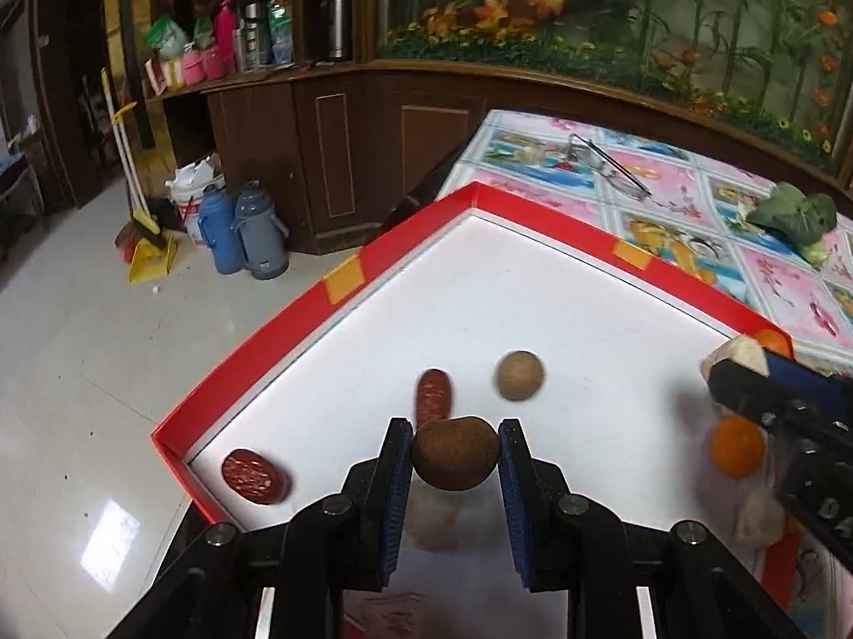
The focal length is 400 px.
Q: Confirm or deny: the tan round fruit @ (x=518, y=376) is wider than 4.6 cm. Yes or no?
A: No.
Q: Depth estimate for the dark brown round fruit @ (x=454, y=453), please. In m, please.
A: I'd say 0.104 m.
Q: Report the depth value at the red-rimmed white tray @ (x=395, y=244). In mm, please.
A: I'd estimate 217 mm.
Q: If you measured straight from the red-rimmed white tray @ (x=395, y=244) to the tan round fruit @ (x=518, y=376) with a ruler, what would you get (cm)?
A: It's about 10.5 cm.
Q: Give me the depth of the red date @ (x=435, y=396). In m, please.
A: It's roughly 0.155 m from the lens.
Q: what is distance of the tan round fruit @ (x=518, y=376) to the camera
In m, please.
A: Maybe 0.161 m.
